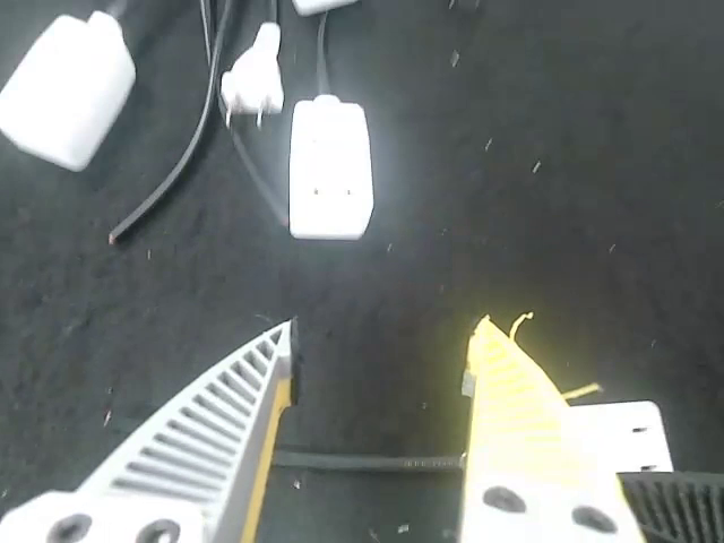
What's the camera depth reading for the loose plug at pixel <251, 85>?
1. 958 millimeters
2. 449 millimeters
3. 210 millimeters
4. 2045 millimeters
3
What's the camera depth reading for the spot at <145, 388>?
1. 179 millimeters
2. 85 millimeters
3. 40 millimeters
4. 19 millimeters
1
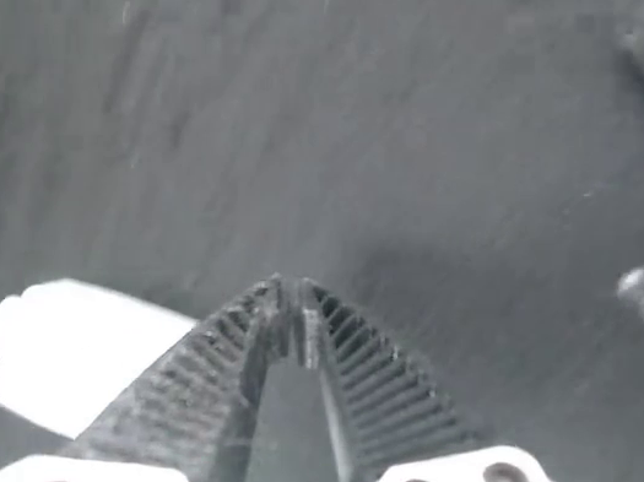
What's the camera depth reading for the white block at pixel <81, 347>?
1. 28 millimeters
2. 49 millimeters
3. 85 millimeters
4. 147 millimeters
4
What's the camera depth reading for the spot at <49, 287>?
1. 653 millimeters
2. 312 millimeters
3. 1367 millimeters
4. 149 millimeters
4
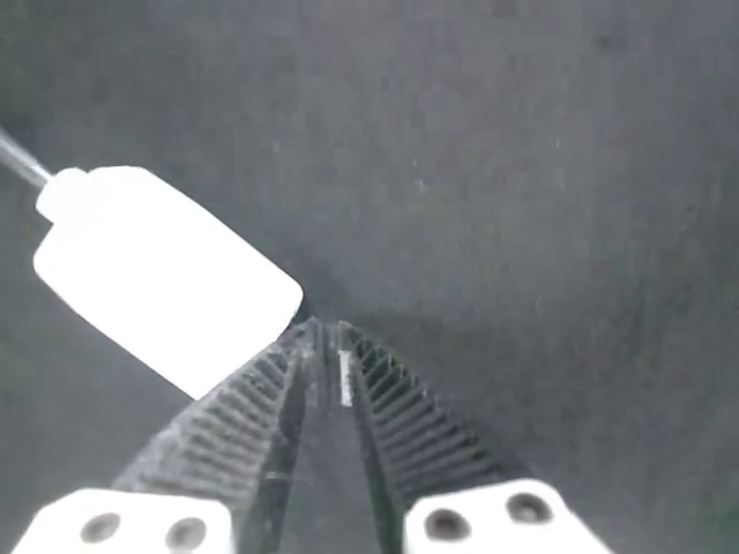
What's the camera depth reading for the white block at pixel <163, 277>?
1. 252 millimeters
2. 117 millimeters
2
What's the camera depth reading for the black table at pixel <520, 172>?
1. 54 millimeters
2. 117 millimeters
2
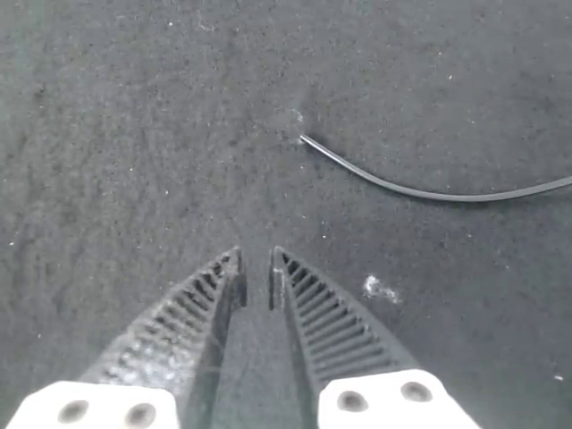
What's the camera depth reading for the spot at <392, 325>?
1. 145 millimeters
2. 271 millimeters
1
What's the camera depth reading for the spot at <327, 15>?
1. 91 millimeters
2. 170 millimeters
2
